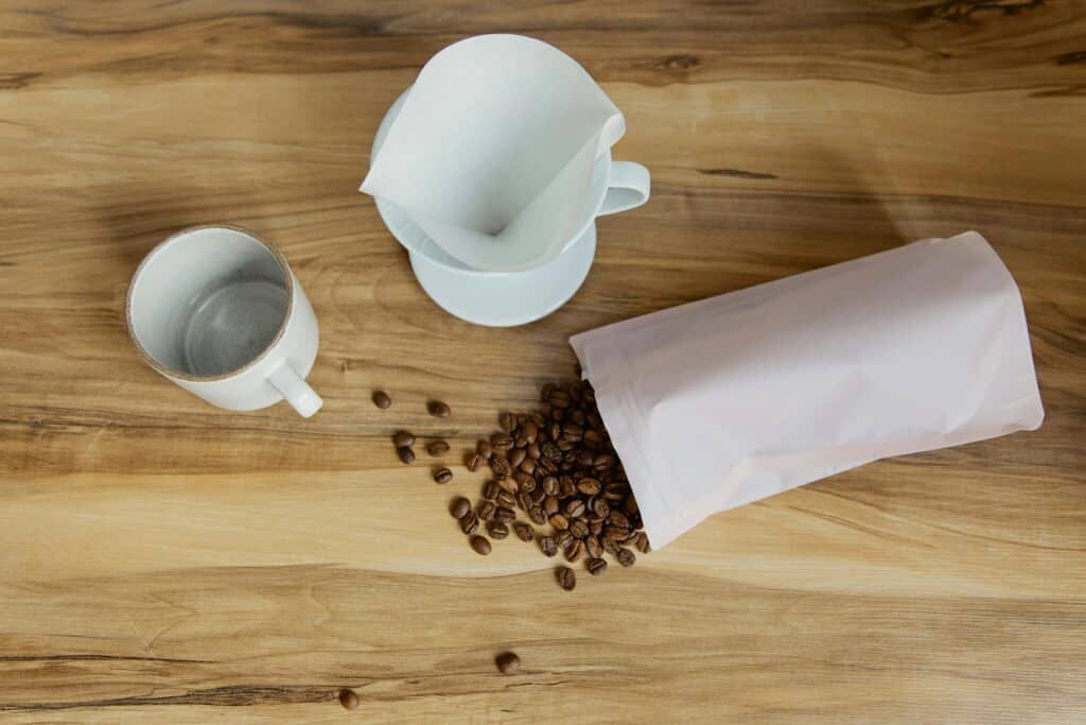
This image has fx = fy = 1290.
<question>Now find how far the pile of coffee beans at column 545, row 483 is from the white ceramic mug at column 224, row 320. Measure in cm.</question>
<answer>~18.4 cm.</answer>
<question>Give me the range from the camera to point column 1075, row 128. Measure in cm.</question>
<answer>~69.8 cm.</answer>
<question>does point column 573, row 565 exceed 160 cm in distance from the camera</question>
<answer>No.</answer>
<question>Tell me how far into the scene the mug rim sits, measured from the camera. Measure in cm.</question>
<answer>~59.3 cm.</answer>
